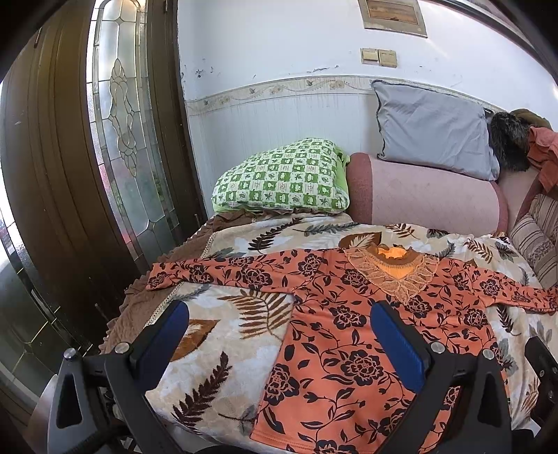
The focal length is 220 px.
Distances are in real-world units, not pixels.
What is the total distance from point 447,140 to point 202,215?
1.378 meters

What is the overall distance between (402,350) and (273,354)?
30.3 cm

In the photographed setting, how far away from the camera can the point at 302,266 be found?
53.2cm

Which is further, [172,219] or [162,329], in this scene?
[172,219]

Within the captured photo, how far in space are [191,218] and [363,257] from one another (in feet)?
3.300

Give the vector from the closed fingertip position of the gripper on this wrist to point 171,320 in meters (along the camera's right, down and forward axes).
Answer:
(-0.051, 0.004, -0.043)

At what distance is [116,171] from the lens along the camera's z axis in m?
0.681

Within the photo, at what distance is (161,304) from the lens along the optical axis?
44.6 centimetres

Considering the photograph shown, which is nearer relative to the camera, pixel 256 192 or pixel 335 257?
pixel 335 257

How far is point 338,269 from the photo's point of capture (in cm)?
52.3

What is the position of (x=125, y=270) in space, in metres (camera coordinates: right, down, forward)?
(-0.678, 0.135, 0.768)

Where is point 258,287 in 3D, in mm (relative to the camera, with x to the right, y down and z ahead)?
(-43, 109, 483)

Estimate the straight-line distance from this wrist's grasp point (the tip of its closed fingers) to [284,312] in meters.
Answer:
0.315

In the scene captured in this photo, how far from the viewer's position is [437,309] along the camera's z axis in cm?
36.6

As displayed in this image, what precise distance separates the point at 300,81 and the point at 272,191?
606mm

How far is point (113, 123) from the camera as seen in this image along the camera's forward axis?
1.976ft

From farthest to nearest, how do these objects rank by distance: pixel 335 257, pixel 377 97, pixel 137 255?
pixel 137 255, pixel 377 97, pixel 335 257

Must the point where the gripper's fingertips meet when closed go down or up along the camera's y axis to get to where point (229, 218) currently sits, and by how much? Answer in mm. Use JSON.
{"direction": "up", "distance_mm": 107}

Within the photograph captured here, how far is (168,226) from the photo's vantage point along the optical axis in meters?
1.037

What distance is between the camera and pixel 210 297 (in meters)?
0.472

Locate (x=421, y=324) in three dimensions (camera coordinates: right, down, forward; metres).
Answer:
(0.296, 0.175, 0.344)

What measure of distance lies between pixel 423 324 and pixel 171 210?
45.78 inches

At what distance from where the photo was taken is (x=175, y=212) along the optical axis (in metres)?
1.072

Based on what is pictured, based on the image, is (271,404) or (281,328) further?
(281,328)

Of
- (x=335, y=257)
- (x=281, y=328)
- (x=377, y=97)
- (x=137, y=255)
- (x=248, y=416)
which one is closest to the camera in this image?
(x=248, y=416)

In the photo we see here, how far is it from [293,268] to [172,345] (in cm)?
45.3

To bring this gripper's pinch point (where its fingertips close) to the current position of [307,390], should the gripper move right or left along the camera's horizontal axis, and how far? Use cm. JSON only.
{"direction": "right", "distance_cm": 4.6}
